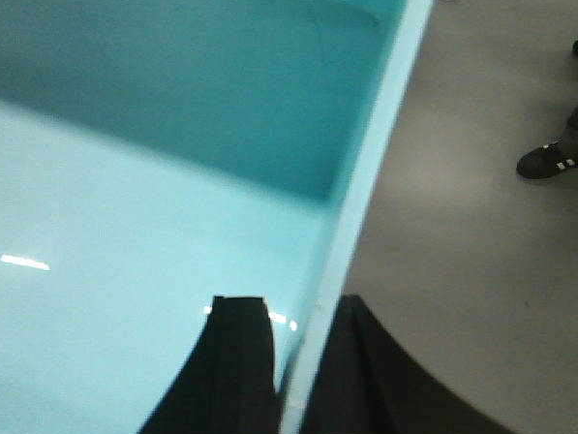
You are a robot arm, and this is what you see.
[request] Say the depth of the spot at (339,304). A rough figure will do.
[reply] 11 centimeters
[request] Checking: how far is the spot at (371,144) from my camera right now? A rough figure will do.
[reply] 14 centimeters
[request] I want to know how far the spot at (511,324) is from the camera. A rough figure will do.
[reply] 123 centimeters
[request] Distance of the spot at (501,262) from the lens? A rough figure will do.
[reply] 135 centimeters
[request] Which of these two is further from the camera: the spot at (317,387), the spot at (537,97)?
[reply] the spot at (537,97)
